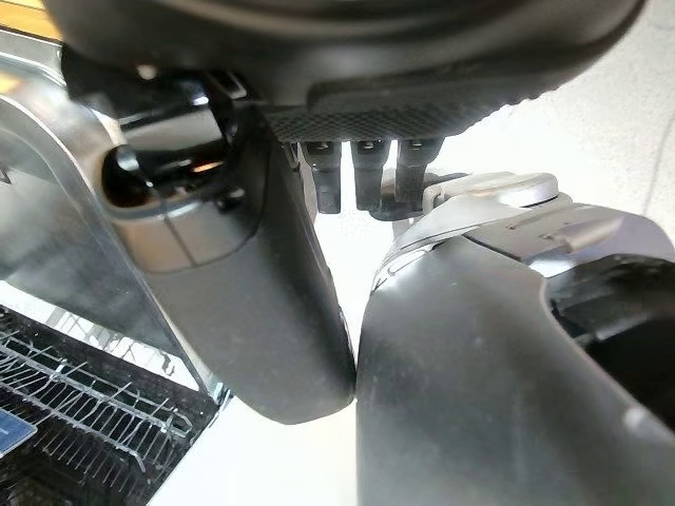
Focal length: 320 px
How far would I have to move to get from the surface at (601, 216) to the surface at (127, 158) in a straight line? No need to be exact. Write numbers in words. One hundred twenty-two millimetres.
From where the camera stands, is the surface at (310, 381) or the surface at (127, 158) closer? The surface at (127, 158).
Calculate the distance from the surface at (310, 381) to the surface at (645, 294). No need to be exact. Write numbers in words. Seventy-nine millimetres.
